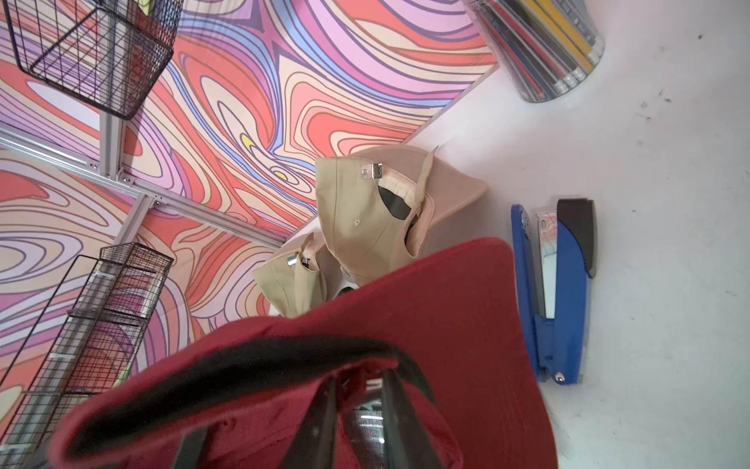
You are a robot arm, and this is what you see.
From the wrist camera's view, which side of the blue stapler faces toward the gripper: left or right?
Left.
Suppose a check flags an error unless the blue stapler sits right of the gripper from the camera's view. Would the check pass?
Yes.
